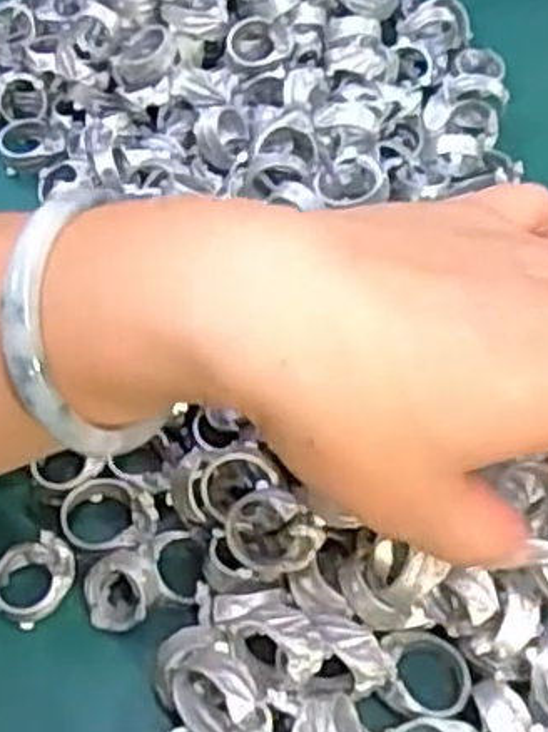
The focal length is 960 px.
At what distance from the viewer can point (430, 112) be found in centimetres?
42.7

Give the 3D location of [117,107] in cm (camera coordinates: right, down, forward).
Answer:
(-6.8, -11.3, 40.8)

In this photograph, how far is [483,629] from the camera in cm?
29.2

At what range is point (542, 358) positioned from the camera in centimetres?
20.7

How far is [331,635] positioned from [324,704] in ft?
0.060

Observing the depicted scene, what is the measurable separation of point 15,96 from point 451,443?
0.306 metres

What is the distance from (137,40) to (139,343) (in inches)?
9.88

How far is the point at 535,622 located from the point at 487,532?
64 millimetres

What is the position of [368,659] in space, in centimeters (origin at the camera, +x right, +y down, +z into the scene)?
(2.6, 8.2, 28.7)

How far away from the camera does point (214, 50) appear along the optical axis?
433mm

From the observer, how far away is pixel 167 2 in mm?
414

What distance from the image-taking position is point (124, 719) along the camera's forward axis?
0.301 m

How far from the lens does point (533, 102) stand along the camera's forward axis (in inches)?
18.62

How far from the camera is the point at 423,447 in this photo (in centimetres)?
20.7

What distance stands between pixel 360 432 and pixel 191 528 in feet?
0.424

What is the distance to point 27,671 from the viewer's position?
1.001 feet

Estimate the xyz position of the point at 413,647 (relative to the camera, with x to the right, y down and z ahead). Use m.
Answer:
(0.042, 0.086, 0.313)

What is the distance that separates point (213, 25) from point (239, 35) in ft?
0.043
